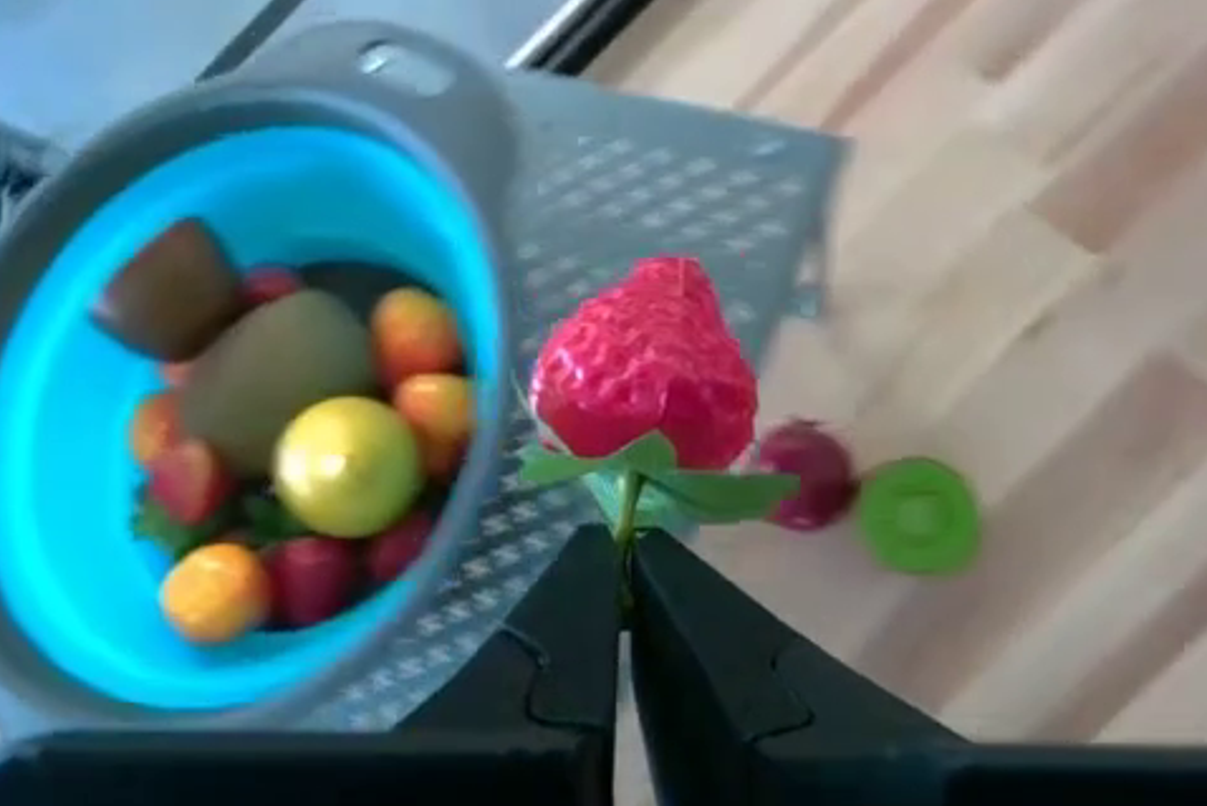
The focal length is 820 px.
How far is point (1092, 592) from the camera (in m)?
0.340
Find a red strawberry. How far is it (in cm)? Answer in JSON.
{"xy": [642, 370], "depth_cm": 10.3}
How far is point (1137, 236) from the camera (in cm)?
36.9
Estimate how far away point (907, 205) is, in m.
0.404
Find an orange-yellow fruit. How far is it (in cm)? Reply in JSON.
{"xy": [215, 584], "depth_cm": 24.4}
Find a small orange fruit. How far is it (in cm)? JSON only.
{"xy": [412, 327], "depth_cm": 27.3}
